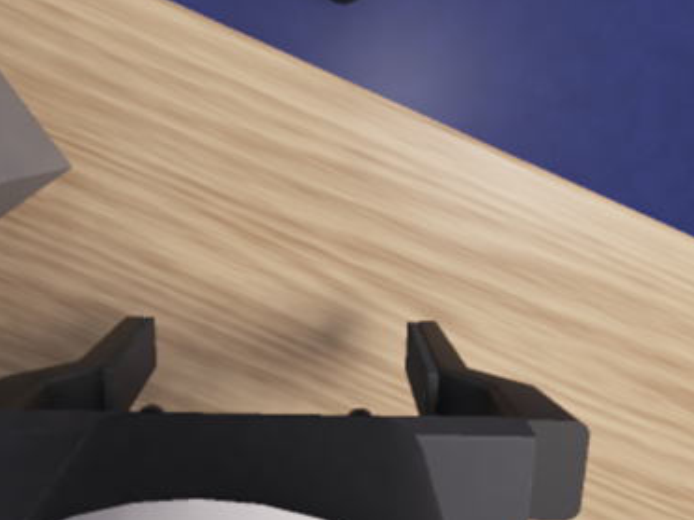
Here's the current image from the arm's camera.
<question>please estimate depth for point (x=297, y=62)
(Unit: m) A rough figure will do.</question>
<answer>Approx. 0.14 m.</answer>
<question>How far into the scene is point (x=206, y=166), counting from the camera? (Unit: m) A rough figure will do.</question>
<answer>Approx. 0.15 m.</answer>
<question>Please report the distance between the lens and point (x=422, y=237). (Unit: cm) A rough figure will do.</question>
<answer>Approx. 16 cm.</answer>
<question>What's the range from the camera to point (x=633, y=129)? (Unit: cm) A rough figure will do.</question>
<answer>Approx. 95 cm.</answer>
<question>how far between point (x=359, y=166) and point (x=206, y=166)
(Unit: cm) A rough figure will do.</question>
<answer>Approx. 5 cm.</answer>
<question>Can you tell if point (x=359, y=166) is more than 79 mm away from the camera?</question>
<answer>Yes.</answer>
